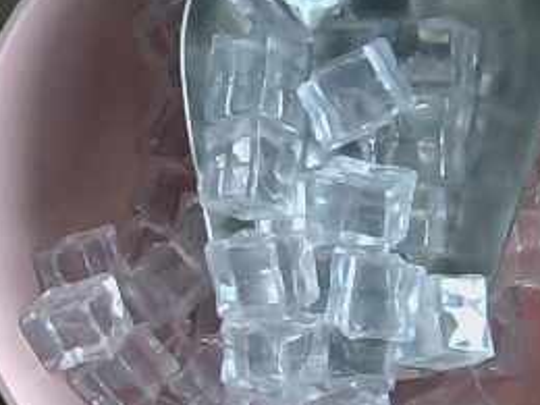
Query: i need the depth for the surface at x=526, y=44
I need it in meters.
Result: 0.27 m
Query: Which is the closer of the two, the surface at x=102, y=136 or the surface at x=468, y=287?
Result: the surface at x=468, y=287
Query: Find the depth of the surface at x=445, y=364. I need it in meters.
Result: 0.26 m
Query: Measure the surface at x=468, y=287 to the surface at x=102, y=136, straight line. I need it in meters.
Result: 0.14 m
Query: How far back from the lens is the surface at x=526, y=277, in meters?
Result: 0.31 m
